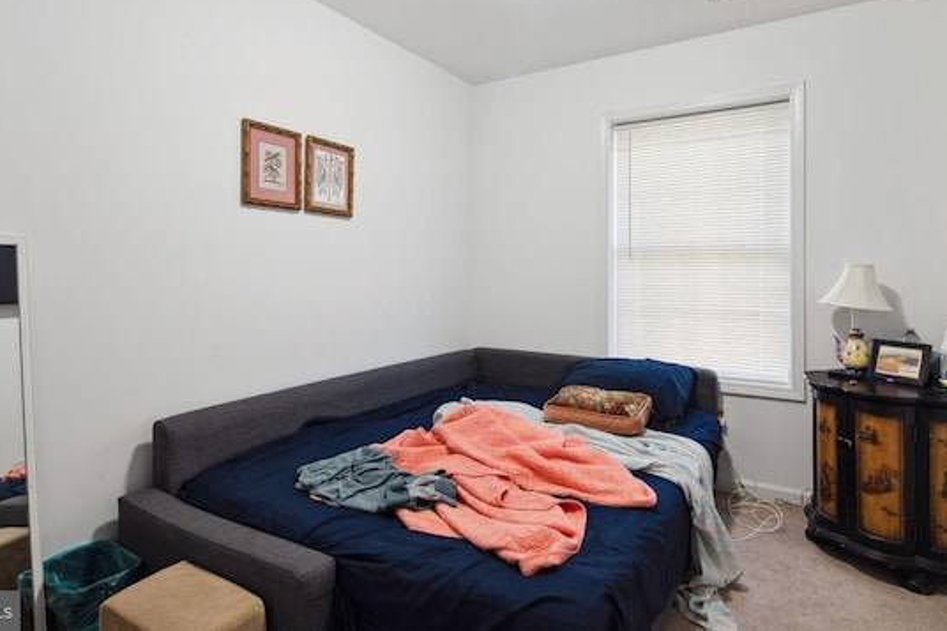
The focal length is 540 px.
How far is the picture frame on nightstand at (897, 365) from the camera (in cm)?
252.7
